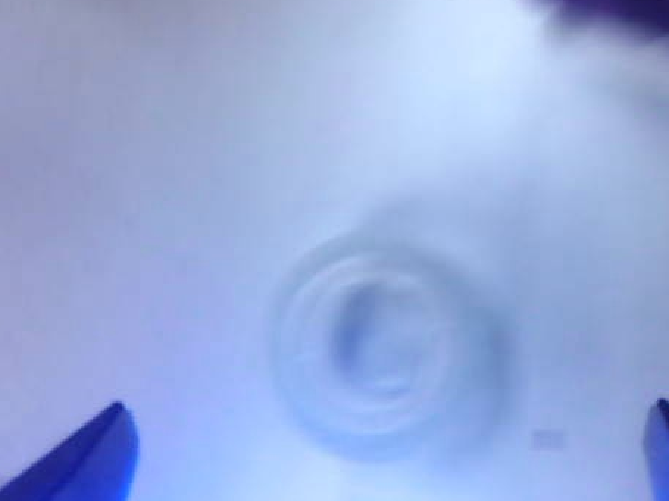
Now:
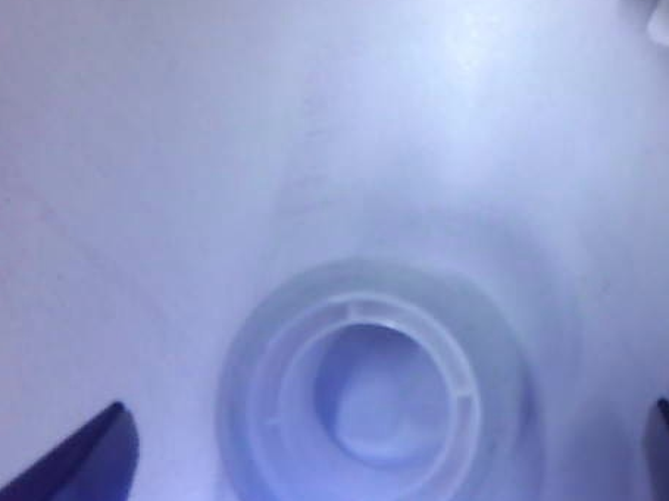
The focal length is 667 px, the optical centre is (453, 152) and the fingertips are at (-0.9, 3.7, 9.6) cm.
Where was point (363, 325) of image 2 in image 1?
[369, 280]
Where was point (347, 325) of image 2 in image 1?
[357, 281]
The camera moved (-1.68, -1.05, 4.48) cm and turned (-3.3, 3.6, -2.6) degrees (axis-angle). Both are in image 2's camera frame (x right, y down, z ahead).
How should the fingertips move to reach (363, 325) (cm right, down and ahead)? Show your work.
Same point in image 1: (369, 280)
Lens distortion: small
Corrected for the turn = (369, 280) rotated by (3.3, -3.6, 2.6) degrees = (322, 237)
Parallax in y = 237 − 325 = -88 px
Pixels from centre = 237 − 152 = 85 px
Depth = (focal length × move down − pixels from centre × move ahead) ÷ parallax = (667 × (-1.05) − 85 × 4.48) ÷ (-88) = (-700.35 − 380.8) ÷ (-88) = -1081.15 ÷ (-88) = 12.3 cm
Right of the camera = (x − centre x) × depth ÷ focal length = (363 − 453) × 12.3 ÷ 667 = -1.7 cm
Down from the camera = (y − centre y) × depth ÷ focal length = (325 − 152) × 12.3 ÷ 667 = 3.2 cm
Offset = (right, down, depth) − fingertips = (-1.7, 3.2, 12.3) − (-0.9, 3.7, 9.6) = (-0.8, -0.5, 2.7) cm
Between the fingers? no
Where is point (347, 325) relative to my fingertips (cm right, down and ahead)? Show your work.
Same point in image 1: (357, 281)
Lens distortion: small
Corrected for the turn = (357, 281) rotated by (3.3, -3.6, 2.6) degrees = (310, 237)
Parallax in y = 237 − 325 = -88 px
Pixels from centre = 237 − 152 = 85 px
Depth = (focal length × move down − pixels from centre × move ahead) ÷ parallax = (667 × (-1.05) − 85 × 4.48) ÷ (-88) = (-700.35 − 380.8) ÷ (-88) = -1081.15 ÷ (-88) = 12.3 cm
Right of the camera = (x − centre x) × depth ÷ focal length = (347 − 453) × 12.3 ÷ 667 = -2.0 cm
Down from the camera = (y − centre y) × depth ÷ focal length = (325 − 152) × 12.3 ÷ 667 = 3.2 cm
Offset = (right, down, depth) − fingertips = (-2.0, 3.2, 12.3) − (-0.9, 3.7, 9.6) = (-1.1, -0.5, 2.7) cm
Between the fingers? no
